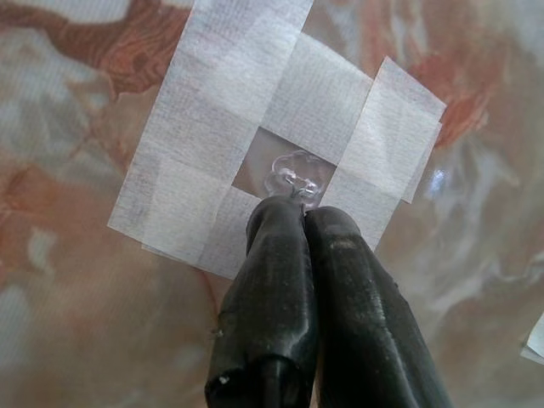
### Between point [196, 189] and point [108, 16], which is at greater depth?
Point [196, 189]

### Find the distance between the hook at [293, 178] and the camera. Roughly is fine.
13 cm

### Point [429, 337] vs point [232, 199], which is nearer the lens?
Point [232, 199]

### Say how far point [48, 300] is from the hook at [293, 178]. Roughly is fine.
10 cm

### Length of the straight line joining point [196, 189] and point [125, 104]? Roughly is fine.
3 cm

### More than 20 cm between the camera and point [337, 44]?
No

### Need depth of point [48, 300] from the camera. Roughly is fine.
12 cm

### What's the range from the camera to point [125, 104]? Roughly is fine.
11 cm

